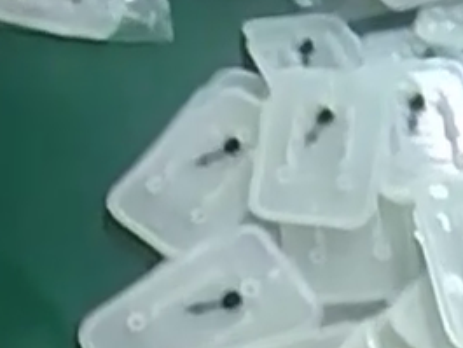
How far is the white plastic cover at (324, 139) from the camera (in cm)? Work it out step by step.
Endpoints: (316, 68), (317, 227)
Real size ~ 5.6 cm
Apparent size = sqrt((317 - 316)**2 + (227 - 68)**2) = 159 px
Focal length ~ 1160 px
Distance = focal length * real size / apparent size = 1160 * 5.6 / 159 = 40.9 cm
